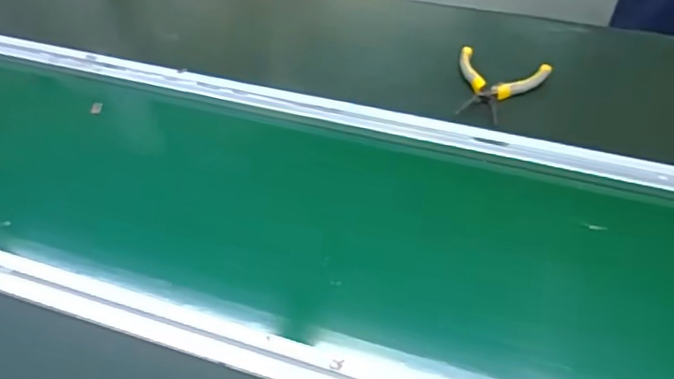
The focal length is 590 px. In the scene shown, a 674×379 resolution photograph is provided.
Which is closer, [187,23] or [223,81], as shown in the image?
[223,81]

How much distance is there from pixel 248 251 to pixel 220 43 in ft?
1.475

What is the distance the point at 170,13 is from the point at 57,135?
358 millimetres

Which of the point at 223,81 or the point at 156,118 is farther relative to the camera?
the point at 156,118

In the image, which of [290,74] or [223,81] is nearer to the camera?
[223,81]

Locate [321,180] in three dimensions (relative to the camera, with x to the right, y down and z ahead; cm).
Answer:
(-3.2, -1.9, 126.2)

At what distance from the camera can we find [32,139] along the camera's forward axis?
1.238m

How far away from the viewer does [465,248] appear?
3.818ft

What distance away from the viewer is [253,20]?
4.035 feet

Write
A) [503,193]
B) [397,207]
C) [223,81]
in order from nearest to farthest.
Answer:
[223,81], [503,193], [397,207]

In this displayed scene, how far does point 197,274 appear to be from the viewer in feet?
4.206

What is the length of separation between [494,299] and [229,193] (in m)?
0.596

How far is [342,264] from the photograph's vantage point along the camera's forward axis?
49.64 inches

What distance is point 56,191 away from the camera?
4.105 feet

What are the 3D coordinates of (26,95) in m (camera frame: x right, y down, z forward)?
(-0.648, -0.196, 1.217)

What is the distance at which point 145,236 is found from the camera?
4.173 ft

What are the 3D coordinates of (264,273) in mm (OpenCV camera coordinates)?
(-159, 184, 1283)

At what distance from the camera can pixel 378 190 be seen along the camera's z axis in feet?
4.067

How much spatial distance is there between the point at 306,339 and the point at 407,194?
1.354 feet

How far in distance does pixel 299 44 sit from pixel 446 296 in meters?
0.610

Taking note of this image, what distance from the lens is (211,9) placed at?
1.206 meters

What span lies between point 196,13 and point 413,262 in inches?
26.78

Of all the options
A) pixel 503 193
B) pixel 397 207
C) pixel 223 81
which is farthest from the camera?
pixel 397 207
